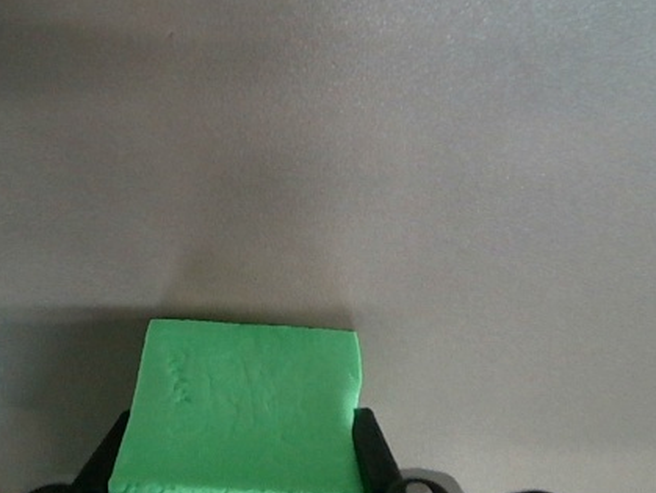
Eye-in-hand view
(1) the depth at the green cube at pixel (249, 401)? No need to be exact.
Solution: It's roughly 15 centimeters from the lens.
(2) Tell me the distance from the viewpoint to the point at (191, 413). No need to be exact.
Solution: Somewhere near 14 centimeters.
(3) For this image, determine the depth of the point at (565, 248). No need to be exact.
Solution: Close to 17 centimeters.
(4) How far does the camera sit from the point at (68, 63)? No need to be exact.
Solution: The camera is 14 centimeters from the point at (68, 63).
(5) Of the two, the point at (323, 5) and the point at (514, 254), which one is farther back?
Solution: My answer is the point at (514, 254).
(6) Tell me how far into the scene the point at (96, 345) sits, measured from the camera. No need to be exact.
Solution: The point at (96, 345) sits about 17 centimeters away.
(7) What's the straight distance from the green cube at pixel (249, 401) over to the point at (323, 5)? No need to be exact.
Solution: Best guess: 10 centimeters.
